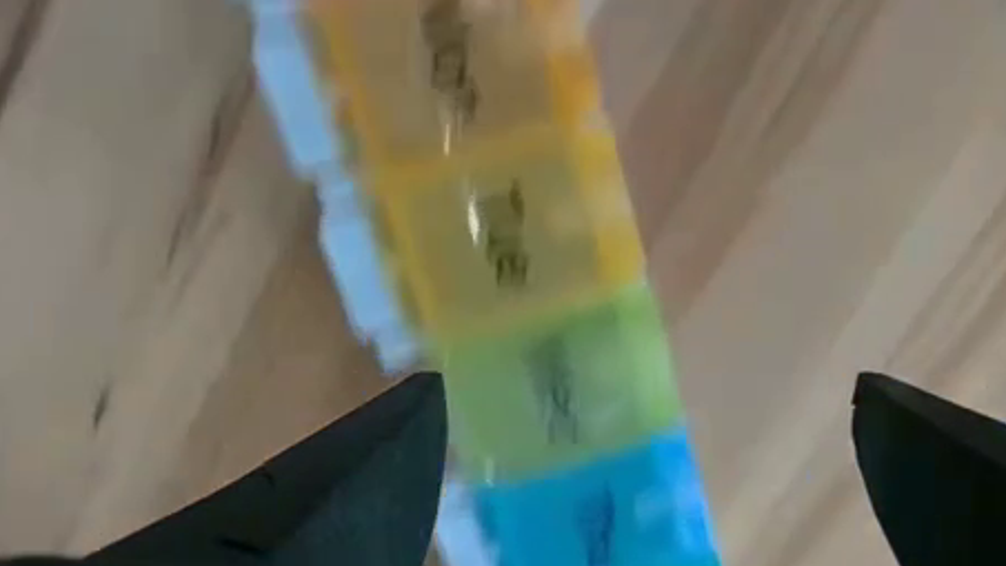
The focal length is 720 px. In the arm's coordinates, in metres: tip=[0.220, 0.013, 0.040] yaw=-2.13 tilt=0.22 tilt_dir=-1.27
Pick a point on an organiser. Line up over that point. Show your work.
Organiser: pixel (514, 298)
Where the gripper would land: (605, 303)
Gap right in the picture ≈ -0.022 m
Gap up in the picture ≈ 0.009 m
Picture right, in the arm's axes = (cos(yaw), sin(yaw)) = (cos(-2.13), sin(-2.13)) = (-0.531, -0.848)
Picture up, in the arm's axes = (-sin(yaw), cos(yaw)) = (0.848, -0.531)
Move = gap right · picture right + gap up · picture up = -0.022 · (-0.531, -0.848) + 0.009 · (0.848, -0.531) = (0.019, 0.014) m
New position = tip + move = (0.220, 0.013) + (0.019, 0.014) = (0.239, 0.027) m
Length of the move = √(0.019² + 0.014²) = 0.024 m
Lined up before moving (within 0.02 m)? 0.024 ≥ 0.02, so no
